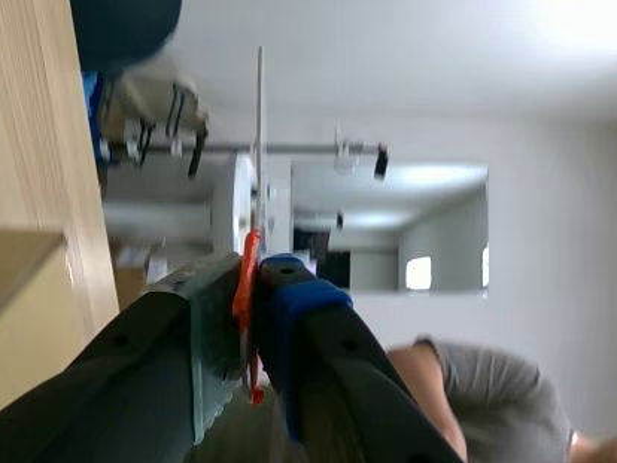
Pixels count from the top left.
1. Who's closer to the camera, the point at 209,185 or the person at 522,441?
the person at 522,441
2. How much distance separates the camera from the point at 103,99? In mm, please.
~1873 mm
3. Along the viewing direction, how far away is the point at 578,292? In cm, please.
~244 cm
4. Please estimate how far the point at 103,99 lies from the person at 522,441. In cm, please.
~157 cm
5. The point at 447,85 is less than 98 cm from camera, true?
nope
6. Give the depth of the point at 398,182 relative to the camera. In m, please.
~2.66 m
